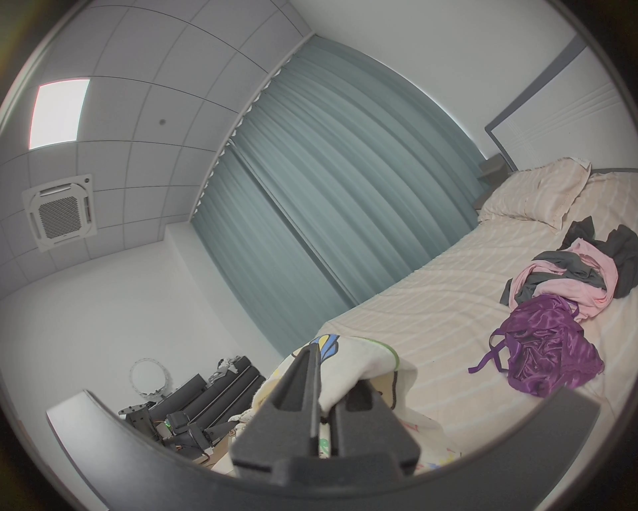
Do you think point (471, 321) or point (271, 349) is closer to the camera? point (471, 321)
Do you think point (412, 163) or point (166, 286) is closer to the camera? point (412, 163)
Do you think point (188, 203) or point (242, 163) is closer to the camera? point (242, 163)
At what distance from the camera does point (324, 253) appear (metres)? 1.68
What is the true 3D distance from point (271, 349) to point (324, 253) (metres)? 1.77
